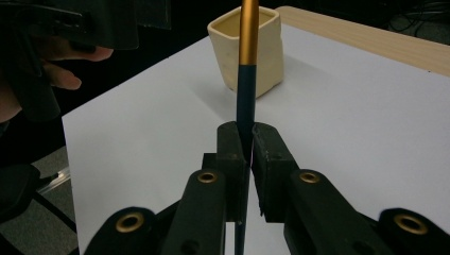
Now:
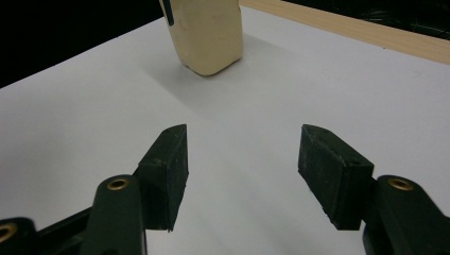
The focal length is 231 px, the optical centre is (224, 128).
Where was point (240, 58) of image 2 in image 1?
[280, 82]
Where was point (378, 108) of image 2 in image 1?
[415, 138]
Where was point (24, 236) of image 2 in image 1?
on the gripper
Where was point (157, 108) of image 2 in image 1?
[206, 129]
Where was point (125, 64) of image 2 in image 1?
[177, 84]
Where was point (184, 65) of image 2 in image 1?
[228, 87]
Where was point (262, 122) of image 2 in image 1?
[300, 147]
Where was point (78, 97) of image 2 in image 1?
[139, 115]
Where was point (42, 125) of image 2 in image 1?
[114, 140]
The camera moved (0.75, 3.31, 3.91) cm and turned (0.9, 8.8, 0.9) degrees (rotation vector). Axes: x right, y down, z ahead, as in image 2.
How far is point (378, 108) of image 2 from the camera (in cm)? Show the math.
In image 1: (415, 138)
Lens distortion: small
With the camera's turn undone = (415, 138) rotated by (-0.9, -8.8, -0.9) degrees = (362, 138)
Disparity in y = 138 − 108 = 30 px
Pixels from centre = 138 − 128 = 10 px
Depth = (focal length × move down − pixels from centre × move ahead) ÷ disparity = (231 × 3.31 − 10 × 3.91) ÷ 30 = (764.61 − 39.1) ÷ 30 = 725.51 ÷ 30 = 24.2 cm
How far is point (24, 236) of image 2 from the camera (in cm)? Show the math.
In image 1: it moves with the camera, so can't triangulate
Depth ≈ 5.5 cm
